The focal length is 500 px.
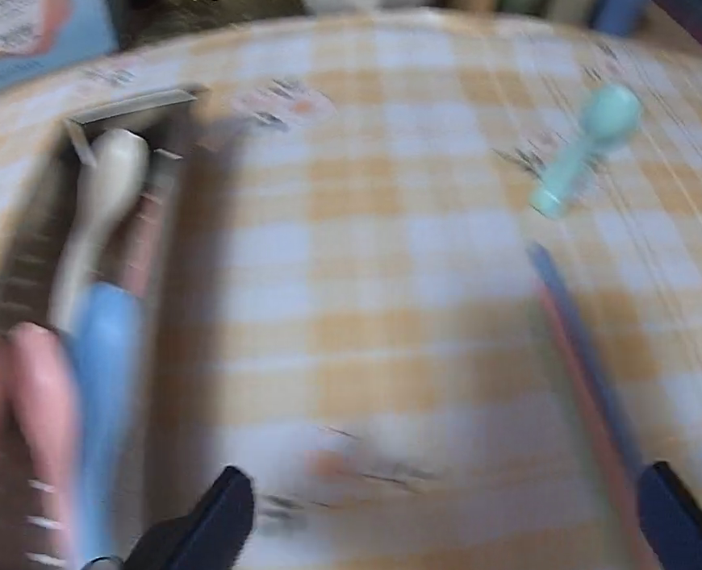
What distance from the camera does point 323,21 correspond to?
382mm

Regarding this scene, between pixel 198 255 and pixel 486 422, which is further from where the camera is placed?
pixel 198 255

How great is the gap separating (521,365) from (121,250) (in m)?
0.209

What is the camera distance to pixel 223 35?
1.272ft

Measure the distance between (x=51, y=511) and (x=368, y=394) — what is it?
0.149 meters

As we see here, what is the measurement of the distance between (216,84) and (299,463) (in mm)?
280

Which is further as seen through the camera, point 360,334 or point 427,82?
point 427,82

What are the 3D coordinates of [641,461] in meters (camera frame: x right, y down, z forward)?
(0.119, 0.073, 0.170)

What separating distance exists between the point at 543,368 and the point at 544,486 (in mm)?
52

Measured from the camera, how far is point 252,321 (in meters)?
0.218

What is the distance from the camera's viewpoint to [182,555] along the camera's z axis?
0.073 m

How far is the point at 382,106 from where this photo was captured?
31.2 centimetres

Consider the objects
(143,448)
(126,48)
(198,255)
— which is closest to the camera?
(143,448)

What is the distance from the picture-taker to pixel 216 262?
0.783 feet

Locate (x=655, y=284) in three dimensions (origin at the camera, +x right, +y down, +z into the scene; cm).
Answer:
(15.7, -0.3, 22.4)

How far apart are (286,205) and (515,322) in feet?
0.428

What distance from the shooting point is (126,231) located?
25.5 cm

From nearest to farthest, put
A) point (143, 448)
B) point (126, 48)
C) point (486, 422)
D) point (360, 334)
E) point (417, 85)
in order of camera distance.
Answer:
point (143, 448) → point (486, 422) → point (360, 334) → point (417, 85) → point (126, 48)

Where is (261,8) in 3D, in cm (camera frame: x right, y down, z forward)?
(-11.0, -30.3, 48.3)

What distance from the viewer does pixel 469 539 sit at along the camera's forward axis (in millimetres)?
159

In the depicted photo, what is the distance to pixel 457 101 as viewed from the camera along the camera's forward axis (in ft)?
1.037

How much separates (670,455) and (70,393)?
10.00 inches
